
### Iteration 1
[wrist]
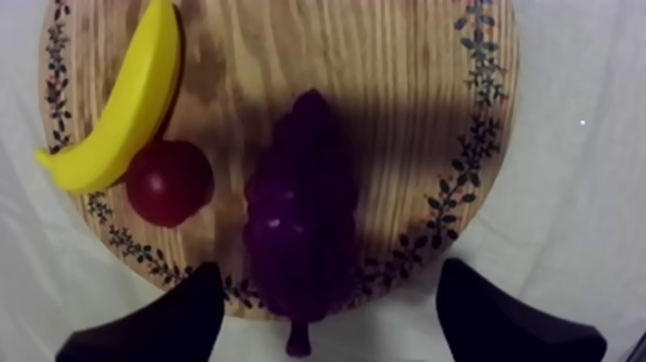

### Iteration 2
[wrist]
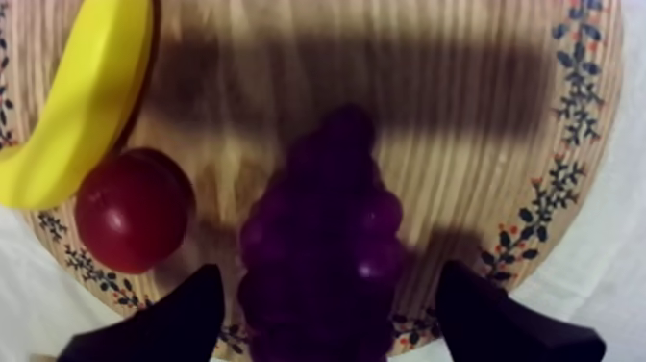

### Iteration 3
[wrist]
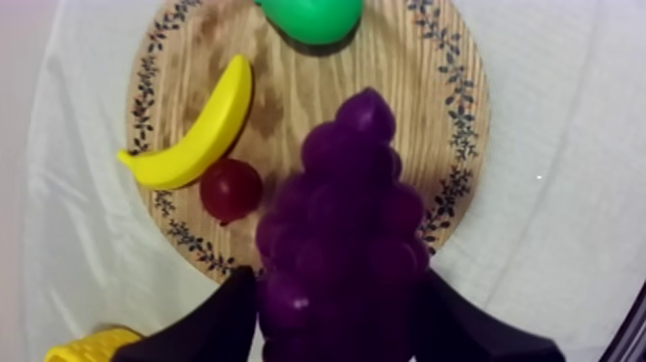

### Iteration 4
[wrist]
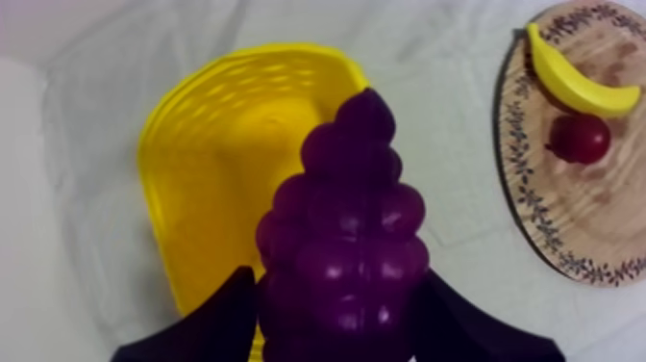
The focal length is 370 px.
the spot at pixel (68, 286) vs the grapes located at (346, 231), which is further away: the spot at pixel (68, 286)
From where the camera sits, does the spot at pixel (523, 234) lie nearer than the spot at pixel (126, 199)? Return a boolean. true
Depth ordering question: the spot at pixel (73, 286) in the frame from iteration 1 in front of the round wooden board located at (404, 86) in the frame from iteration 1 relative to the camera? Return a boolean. false
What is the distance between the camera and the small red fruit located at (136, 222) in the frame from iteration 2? approximately 126 mm
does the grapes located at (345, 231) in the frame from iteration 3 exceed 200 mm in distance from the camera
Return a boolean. false
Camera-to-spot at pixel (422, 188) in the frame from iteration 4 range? approximately 353 mm
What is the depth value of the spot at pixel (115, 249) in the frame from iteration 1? approximately 252 mm
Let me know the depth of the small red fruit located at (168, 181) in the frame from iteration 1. approximately 189 mm
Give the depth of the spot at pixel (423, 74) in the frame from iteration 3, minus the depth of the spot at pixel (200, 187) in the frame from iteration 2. 110 mm
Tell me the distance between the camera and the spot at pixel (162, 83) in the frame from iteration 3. approximately 320 mm
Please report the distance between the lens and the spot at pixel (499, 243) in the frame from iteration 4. approximately 343 mm
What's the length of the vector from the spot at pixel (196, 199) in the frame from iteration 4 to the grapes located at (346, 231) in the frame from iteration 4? approximately 246 mm
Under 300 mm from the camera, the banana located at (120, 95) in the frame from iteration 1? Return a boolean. true
